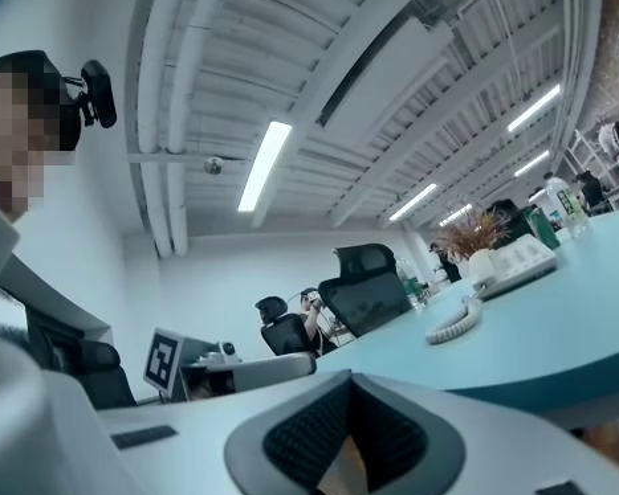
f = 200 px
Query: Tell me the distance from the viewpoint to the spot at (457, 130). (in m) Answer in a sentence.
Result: Seen from the camera, the spot at (457, 130) lies at a depth of 2.68 meters.
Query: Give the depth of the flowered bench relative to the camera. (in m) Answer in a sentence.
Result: I can't spot any flowered bench.
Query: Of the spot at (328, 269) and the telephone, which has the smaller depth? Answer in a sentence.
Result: Of the telephone and the spot at (328, 269), the one nearer the lens is the telephone.
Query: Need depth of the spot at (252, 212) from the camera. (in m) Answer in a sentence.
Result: Measured from the camera, the spot at (252, 212) is 3.36 meters away.
